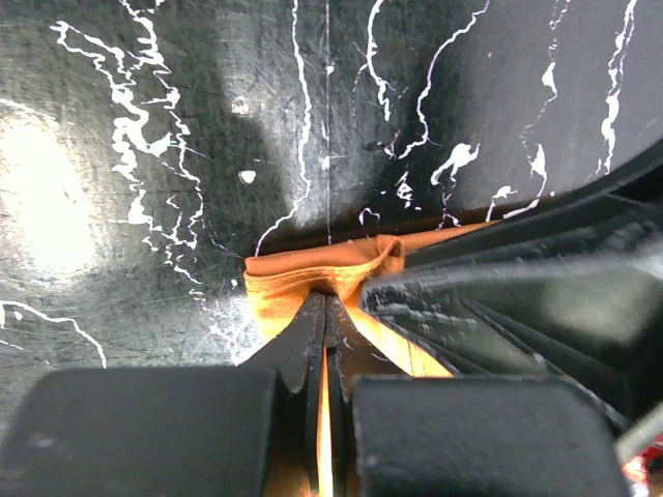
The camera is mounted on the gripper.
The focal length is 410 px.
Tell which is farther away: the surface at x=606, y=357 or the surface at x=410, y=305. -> surface at x=410, y=305
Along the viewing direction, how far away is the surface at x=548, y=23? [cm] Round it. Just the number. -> 15
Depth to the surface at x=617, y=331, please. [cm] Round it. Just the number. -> 10
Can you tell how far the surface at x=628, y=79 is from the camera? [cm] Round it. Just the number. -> 17
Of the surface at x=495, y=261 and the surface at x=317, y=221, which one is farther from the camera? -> surface at x=317, y=221
